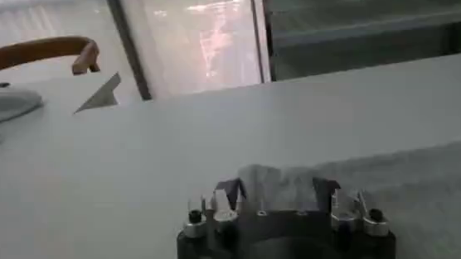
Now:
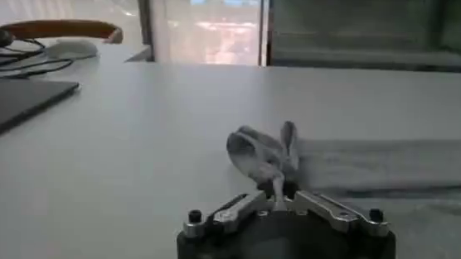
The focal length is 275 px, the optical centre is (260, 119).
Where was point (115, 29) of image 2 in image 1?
[88, 42]
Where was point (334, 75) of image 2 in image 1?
[380, 83]
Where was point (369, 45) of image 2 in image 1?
[386, 8]
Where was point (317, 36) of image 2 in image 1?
[321, 9]
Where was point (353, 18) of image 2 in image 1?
out of view
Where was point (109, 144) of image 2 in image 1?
out of view
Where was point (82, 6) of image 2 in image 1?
[47, 21]
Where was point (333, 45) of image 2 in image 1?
[344, 17]
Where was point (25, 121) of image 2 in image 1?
out of view
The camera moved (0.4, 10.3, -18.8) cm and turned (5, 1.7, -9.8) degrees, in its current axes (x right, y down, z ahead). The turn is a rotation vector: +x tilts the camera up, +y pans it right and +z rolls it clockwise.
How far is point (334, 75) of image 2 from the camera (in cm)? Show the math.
In image 1: (380, 83)
Lens distortion: small
Without the rotation = (380, 83) rotated by (-5, -1.7, 9.8) degrees = (372, 127)
Parallax in y = 127 - 75 = 52 px
Pixels from centre = 127 - 119 = 8 px
Depth = (focal length * move down - pixels from centre * move ahead) / parallax = (275 * 10.3 - 8 * (-18.8)) / 52 = (2832.5 - (-150.4)) / 52 = 2982.9 / 52 = 57.4 cm
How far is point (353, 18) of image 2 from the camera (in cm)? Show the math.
In image 1: out of view, so can't triangulate
Estimated depth: about 145.5 cm
